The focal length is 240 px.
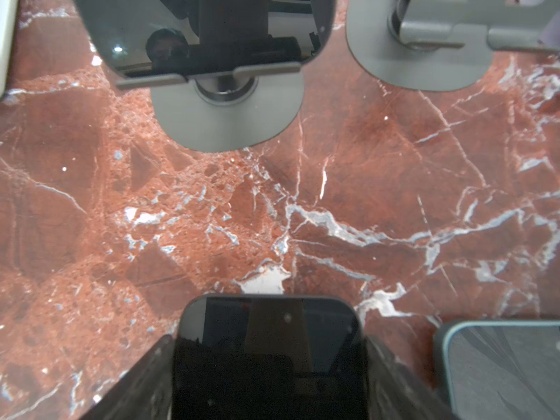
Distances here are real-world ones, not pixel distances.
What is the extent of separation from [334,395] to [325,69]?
0.469 feet

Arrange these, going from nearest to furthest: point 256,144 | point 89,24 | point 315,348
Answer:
point 89,24 < point 315,348 < point 256,144

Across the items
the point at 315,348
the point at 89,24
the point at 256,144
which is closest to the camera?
the point at 89,24

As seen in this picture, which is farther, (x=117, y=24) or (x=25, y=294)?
(x=25, y=294)

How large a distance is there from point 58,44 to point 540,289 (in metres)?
0.272

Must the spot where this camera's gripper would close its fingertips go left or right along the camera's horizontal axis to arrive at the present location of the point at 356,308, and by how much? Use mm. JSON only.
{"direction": "right", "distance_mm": 39}

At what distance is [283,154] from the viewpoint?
0.392 feet

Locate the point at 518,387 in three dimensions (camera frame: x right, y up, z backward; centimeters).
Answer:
(8.8, -6.2, -9.3)

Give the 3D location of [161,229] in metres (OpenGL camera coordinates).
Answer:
(-0.056, -0.009, -0.108)

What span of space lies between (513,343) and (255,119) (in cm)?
14.0

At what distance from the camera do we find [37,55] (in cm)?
12.8

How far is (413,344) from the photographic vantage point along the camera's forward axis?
10.2 cm

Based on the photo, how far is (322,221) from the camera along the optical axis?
11.2 cm

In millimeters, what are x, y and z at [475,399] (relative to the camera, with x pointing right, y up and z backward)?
(72, -65, -92)

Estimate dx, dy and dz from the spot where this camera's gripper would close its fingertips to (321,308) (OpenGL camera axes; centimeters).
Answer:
(2.3, 1.5, 0.0)

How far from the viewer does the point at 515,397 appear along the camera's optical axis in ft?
0.304

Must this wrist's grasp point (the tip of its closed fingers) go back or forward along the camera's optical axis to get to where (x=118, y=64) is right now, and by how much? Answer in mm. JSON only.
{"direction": "back", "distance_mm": 25}

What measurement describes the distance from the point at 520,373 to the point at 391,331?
4.5 centimetres

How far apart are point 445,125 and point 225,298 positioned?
134 millimetres

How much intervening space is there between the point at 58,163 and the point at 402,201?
0.171m

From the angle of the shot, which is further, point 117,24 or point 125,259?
point 125,259

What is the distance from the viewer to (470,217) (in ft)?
0.381

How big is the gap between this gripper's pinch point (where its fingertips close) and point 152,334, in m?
0.047

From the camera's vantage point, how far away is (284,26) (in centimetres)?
6.6

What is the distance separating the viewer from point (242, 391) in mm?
83

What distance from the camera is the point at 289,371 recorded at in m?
0.086

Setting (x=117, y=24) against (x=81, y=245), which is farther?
(x=81, y=245)
